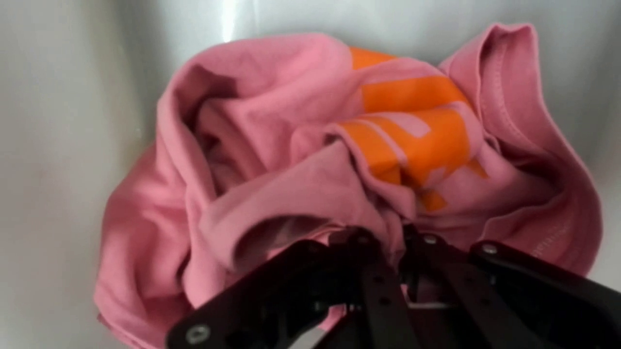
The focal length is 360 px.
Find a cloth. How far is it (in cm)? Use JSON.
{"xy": [304, 171], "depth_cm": 13.1}
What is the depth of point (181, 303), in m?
0.174
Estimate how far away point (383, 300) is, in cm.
8.9
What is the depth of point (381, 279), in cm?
9.7
